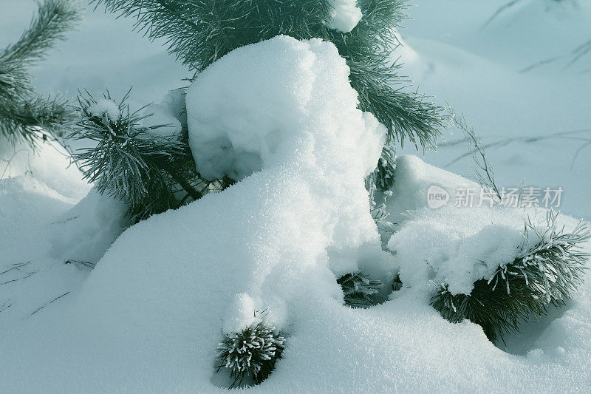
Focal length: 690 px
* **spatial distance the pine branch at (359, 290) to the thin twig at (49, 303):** 44.5 cm
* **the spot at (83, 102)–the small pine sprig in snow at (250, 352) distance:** 37.5 cm
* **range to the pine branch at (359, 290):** 92.1 cm
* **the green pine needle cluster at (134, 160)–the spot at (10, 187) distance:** 53.1 cm
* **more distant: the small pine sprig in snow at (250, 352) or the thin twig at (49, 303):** The thin twig
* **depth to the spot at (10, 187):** 131.1 cm
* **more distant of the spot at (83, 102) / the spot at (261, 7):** The spot at (261, 7)
